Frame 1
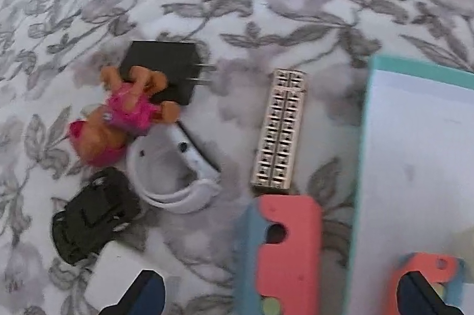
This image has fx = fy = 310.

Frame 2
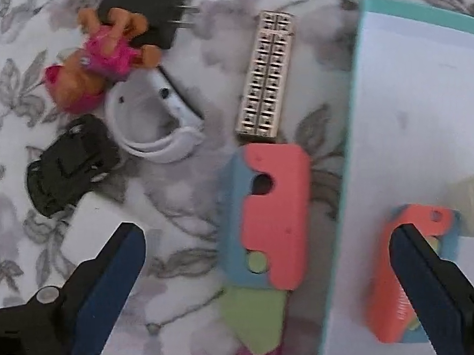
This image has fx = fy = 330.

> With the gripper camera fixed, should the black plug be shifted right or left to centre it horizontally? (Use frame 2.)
Right.
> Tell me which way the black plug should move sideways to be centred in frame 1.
Right.
